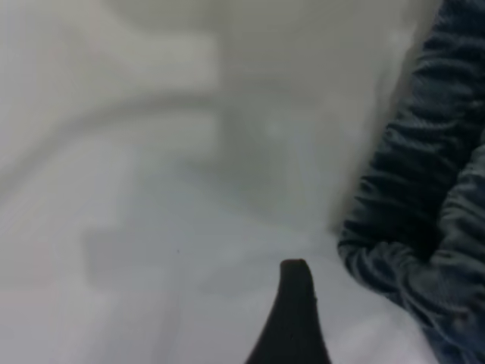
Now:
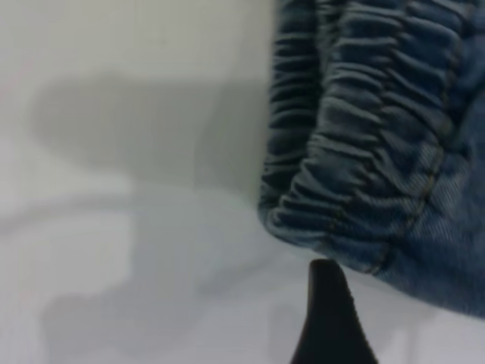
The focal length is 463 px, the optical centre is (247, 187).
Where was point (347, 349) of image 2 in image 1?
on the gripper
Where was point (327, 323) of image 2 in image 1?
on the gripper
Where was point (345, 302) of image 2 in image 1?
on the gripper
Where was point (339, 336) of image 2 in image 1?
on the gripper
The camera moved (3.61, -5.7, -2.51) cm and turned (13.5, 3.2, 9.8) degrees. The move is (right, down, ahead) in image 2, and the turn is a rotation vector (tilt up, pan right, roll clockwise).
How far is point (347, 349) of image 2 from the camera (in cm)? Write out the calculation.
In image 1: it moves with the camera, so can't triangulate
Depth ≈ 8.5 cm
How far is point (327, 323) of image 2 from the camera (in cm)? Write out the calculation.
In image 1: it moves with the camera, so can't triangulate
Depth ≈ 9.4 cm
